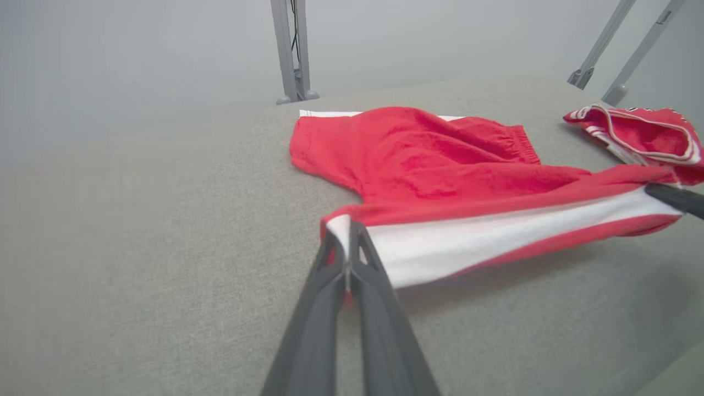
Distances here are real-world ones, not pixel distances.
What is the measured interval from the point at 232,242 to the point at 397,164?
0.645ft

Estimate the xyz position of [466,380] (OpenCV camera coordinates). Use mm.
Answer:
(87, 130, 197)

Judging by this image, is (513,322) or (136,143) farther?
(136,143)

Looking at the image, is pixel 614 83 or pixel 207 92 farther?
pixel 614 83

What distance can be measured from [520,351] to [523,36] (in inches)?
36.89

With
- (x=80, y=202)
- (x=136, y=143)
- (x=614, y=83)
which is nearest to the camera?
(x=80, y=202)

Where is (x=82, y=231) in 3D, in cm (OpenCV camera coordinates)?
(-27.1, 2.4, 26.1)

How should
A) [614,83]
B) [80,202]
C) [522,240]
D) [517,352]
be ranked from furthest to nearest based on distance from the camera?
[614,83] > [80,202] > [517,352] > [522,240]

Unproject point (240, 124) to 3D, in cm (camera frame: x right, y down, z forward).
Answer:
(-16.4, -12.5, 39.7)

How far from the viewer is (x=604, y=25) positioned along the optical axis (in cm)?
82.3

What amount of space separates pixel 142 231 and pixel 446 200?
0.306m

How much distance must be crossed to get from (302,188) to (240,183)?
7.2 cm

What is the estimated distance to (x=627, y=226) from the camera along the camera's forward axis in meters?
0.191

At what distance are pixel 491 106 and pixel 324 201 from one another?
36.0 centimetres

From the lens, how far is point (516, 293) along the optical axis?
0.790ft

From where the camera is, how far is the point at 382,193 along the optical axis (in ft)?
0.953

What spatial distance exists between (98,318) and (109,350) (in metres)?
0.032

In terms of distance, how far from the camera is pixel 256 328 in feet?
0.690

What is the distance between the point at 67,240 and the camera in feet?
0.833

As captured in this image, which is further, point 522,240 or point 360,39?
point 360,39

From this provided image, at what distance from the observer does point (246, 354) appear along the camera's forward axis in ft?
0.653

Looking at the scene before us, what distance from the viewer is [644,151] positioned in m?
0.350

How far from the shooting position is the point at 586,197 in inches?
8.03
